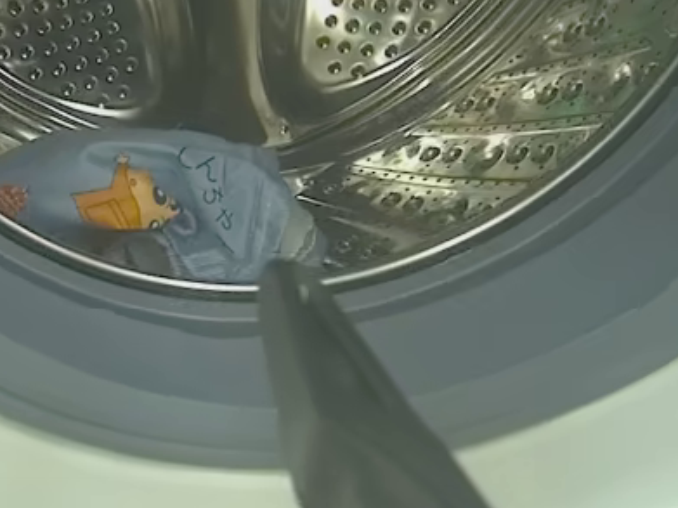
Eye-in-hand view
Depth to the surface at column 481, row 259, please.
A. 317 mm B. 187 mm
A
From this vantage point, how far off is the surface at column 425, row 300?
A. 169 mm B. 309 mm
B
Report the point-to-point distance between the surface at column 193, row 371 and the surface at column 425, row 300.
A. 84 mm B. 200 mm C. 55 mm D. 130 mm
A
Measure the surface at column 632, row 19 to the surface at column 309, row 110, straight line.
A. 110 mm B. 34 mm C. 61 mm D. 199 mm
D
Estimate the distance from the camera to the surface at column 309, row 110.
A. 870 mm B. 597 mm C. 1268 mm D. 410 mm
B
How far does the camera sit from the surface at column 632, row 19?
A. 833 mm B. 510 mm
B
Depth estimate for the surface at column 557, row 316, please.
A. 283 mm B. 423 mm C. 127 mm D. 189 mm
A
